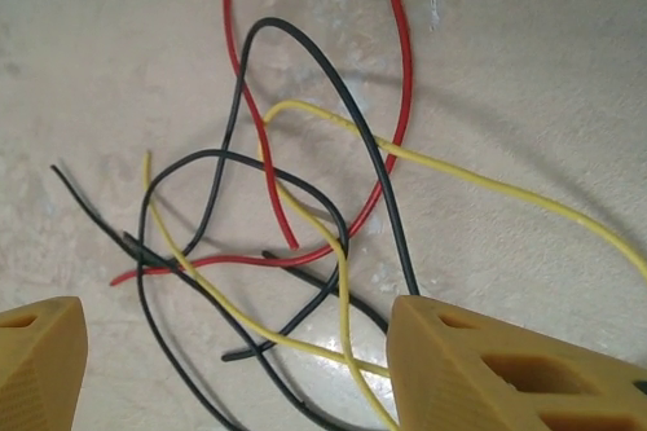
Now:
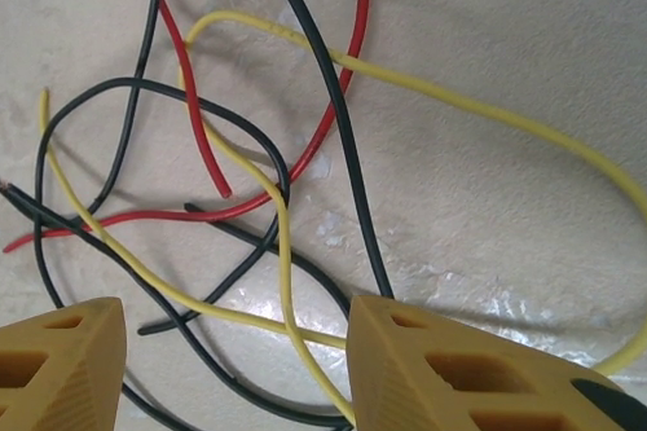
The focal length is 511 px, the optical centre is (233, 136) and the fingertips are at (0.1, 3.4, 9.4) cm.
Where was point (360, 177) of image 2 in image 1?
[402, 233]
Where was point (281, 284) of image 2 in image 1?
[341, 321]
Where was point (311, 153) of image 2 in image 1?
[366, 213]
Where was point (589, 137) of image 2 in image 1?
[597, 210]
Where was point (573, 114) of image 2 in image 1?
[583, 190]
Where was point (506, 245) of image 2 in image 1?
[531, 297]
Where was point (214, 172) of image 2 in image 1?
[284, 226]
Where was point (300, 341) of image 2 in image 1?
[357, 370]
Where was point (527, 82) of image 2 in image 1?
[543, 162]
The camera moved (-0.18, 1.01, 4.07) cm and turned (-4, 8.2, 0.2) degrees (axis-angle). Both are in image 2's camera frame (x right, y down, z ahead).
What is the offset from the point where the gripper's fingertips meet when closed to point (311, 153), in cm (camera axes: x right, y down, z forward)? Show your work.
In image 1: (366, 213)
Lens distortion: small
Corrected for the turn = (366, 213) rotated by (4, -8.2, -0.2) degrees = (290, 175)
Disparity in y = 175 − 153 = 22 px
Pixels from centre = 175 − 136 = 39 px
Depth = (focal length × move down − pixels from centre × move ahead) ÷ disparity = (511 × 1.01 − 39 × 4.07) ÷ 22 = (516.11 − 158.73) ÷ 22 = 357.38 ÷ 22 = 16.2 cm
Right of the camera = (x − centre x) × depth ÷ focal length = (311 − 233) × 16.2 ÷ 511 = 2.5 cm
Down from the camera = (y − centre y) × depth ÷ focal length = (153 − 136) × 16.2 ÷ 511 = 0.5 cm
From the fingertips = (right, down, depth) − fingertips = (2.5, 0.5, 16.2) − (0.1, 3.4, 9.4) = (2.4, -2.9, 6.8) cm
Between the fingers? no
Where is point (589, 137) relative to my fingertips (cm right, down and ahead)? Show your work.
In image 1: (597, 210)
Lens distortion: small
Corrected for the turn = (597, 210) rotated by (4, -8.2, -0.2) degrees = (494, 168)
Disparity in x = 494 − 589 = -95 px
Pixels from centre = 494 − 233 = 261 px
Depth = (focal length × move right − pixels from centre × move ahead) ÷ disparity = (511 × (-0.18) − 261 × 4.07) ÷ (-95) = (-91.98 − 1062.27) ÷ (-95) = -1154.25 ÷ (-95) = 12.2 cm
Right of the camera = (x − centre x) × depth ÷ focal length = (589 − 233) × 12.2 ÷ 511 = 8.5 cm
Down from the camera = (y − centre y) × depth ÷ focal length = (137 − 136) × 12.2 ÷ 511 = 0.0 cm
From the fingertips = (right, down, depth) − fingertips = (8.5, 0.0, 12.2) − (0.1, 3.4, 9.4) = (8.4, -3.4, 2.8) cm
Between the fingers? no
